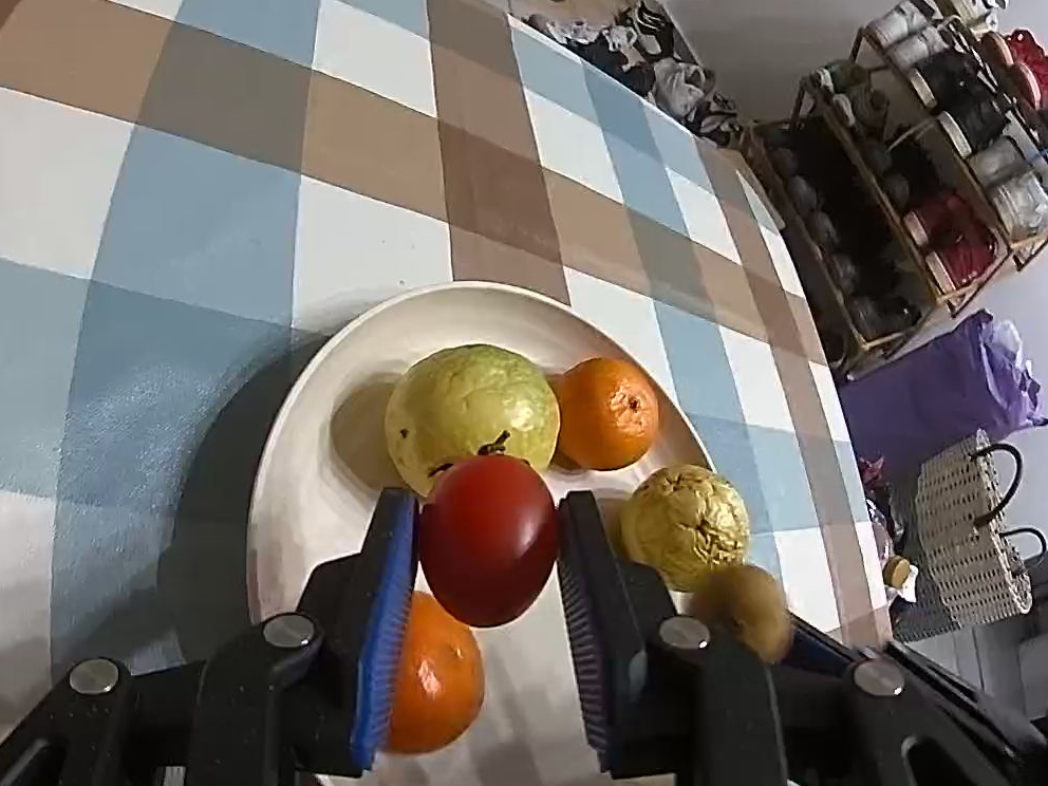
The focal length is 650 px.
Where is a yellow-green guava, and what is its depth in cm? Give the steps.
Position in the image: (473, 418)
Opposite edges: (383, 431), (555, 397)
Apparent size = √((555 - 383)² + (431 - 397)²) = 175 px
True size ≈ 5.0 cm
Distance = focal length × true size / apparent size = 650 × 5.0 / 175 = 18.6 cm
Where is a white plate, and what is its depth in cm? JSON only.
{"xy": [315, 482], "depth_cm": 17.4}
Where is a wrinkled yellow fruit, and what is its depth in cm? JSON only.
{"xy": [687, 529], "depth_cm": 21.1}
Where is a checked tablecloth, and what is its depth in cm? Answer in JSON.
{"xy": [188, 154], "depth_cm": 20.2}
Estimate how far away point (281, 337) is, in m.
0.196
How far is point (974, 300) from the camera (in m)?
1.299
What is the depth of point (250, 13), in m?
0.252
